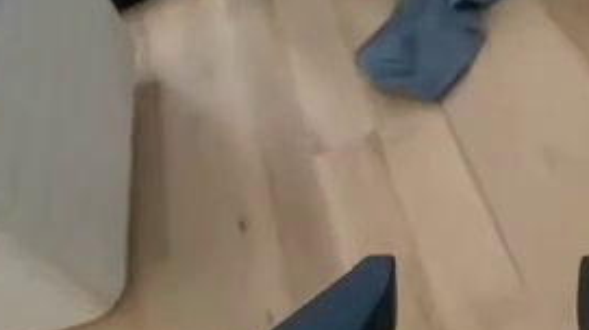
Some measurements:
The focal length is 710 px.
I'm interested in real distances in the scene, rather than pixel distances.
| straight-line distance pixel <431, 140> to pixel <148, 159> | 22.2 cm |
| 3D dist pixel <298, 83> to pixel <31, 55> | 17.6 cm |
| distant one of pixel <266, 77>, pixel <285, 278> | pixel <266, 77> |
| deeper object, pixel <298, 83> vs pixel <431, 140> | pixel <298, 83> |
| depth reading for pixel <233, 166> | 50.1 cm |
